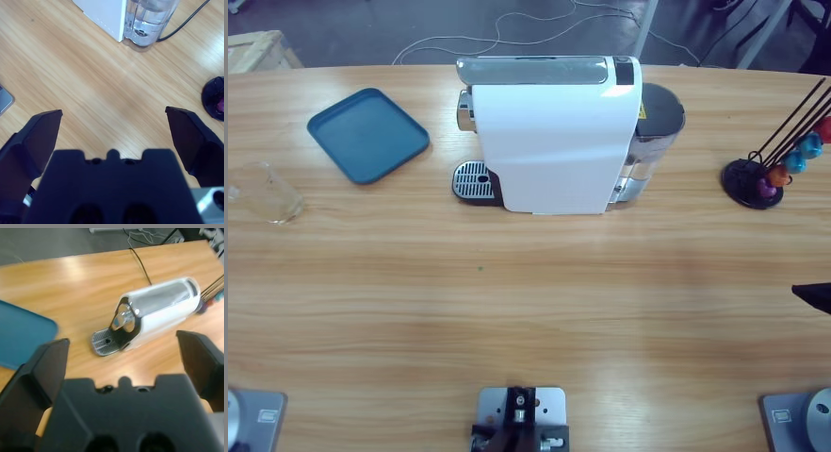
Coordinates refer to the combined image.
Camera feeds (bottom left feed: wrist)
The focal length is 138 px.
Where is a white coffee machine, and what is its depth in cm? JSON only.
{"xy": [160, 310], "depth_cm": 29.9}
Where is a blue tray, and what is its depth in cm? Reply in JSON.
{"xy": [6, 335], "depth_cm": 38.1}
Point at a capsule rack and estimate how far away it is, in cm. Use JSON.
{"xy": [219, 288], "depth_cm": 55.2}
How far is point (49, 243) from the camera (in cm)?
138.8
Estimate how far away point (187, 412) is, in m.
0.046
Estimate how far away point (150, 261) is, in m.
0.645
